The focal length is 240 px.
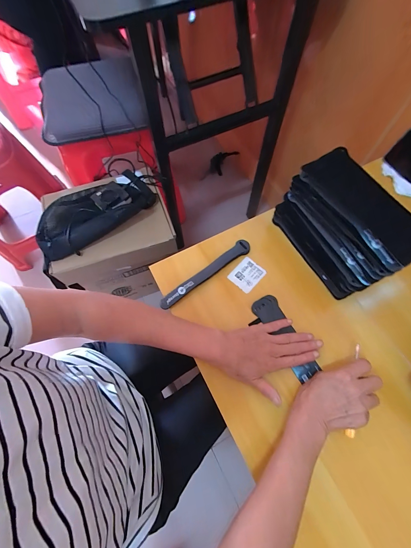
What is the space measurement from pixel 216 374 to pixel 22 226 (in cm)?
130.9

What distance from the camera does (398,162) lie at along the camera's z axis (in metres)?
0.54

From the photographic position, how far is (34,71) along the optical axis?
5.074 feet

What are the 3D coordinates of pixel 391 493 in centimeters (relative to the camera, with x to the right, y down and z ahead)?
(26.2, 30.9, 34.3)

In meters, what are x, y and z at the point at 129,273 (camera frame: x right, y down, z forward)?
(-0.241, -0.003, 0.769)

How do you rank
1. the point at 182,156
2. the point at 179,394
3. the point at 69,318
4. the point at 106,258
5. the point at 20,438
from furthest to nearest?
the point at 182,156, the point at 106,258, the point at 179,394, the point at 69,318, the point at 20,438

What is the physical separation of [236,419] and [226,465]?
0.55 metres

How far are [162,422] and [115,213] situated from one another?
47.2 cm

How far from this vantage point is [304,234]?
44.8 centimetres

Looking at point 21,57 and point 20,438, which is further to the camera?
point 21,57

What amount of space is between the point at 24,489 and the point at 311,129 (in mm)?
1061

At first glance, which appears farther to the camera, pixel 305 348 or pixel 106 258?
pixel 106 258

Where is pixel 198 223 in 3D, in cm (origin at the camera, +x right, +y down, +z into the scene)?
(-3.7, -27.0, 129.3)

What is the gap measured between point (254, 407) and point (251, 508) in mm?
117

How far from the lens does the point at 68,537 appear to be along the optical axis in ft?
0.61

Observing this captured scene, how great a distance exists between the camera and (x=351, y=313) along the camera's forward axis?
456 millimetres

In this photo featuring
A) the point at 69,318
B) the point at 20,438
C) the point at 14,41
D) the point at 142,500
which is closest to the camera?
the point at 20,438

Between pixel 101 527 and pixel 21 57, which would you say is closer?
pixel 101 527

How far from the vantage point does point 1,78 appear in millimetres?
1341

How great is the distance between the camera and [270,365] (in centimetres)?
36.8

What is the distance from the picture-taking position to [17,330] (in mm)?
236

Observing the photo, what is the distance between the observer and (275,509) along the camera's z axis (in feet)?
0.85

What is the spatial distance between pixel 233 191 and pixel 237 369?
103.7 centimetres
